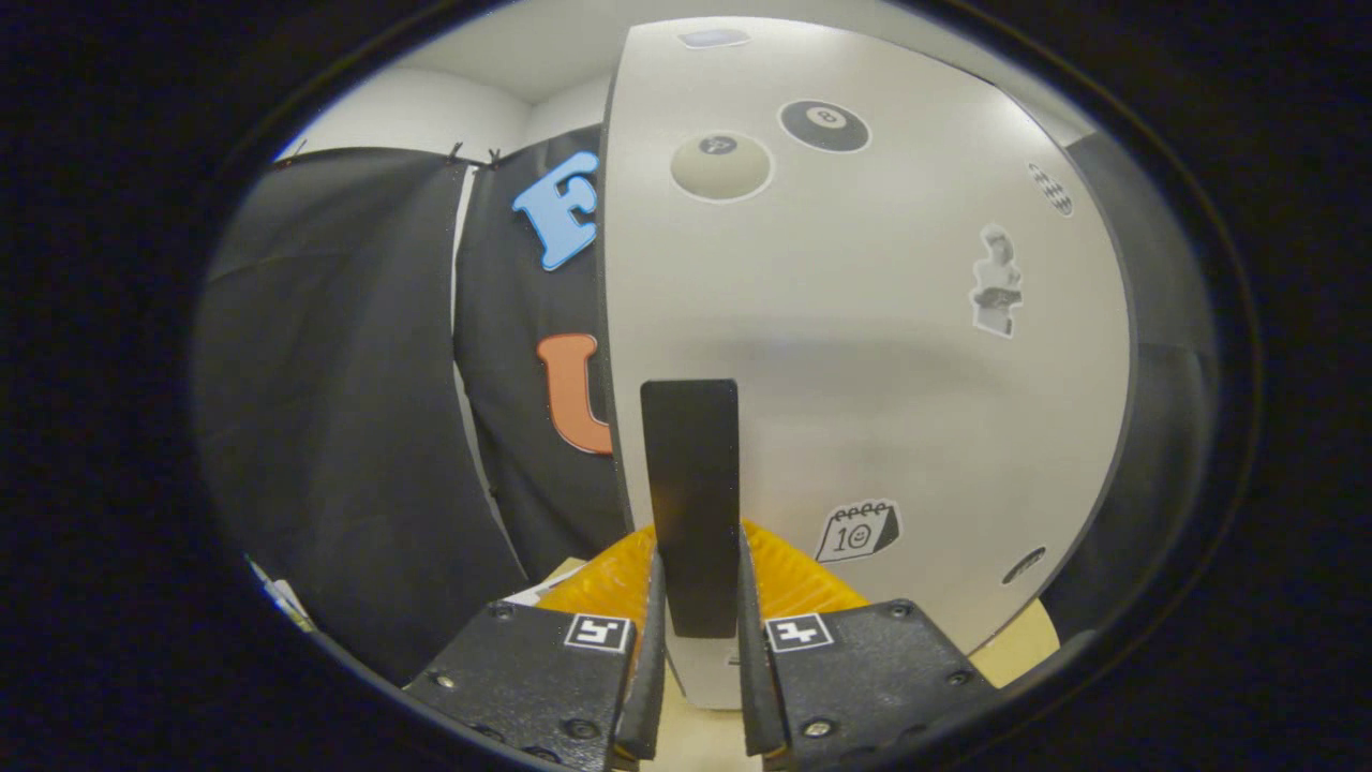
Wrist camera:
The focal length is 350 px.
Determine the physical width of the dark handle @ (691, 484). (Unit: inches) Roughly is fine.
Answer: approximately 1 in
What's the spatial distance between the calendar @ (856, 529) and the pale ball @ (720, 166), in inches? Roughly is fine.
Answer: approximately 8 in
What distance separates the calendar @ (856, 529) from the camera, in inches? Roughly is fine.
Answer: approximately 6 in
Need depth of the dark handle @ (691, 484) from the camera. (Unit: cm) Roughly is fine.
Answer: approximately 11 cm
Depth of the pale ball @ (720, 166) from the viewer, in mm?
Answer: approximately 125 mm
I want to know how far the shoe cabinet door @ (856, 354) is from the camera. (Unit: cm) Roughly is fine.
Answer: approximately 13 cm
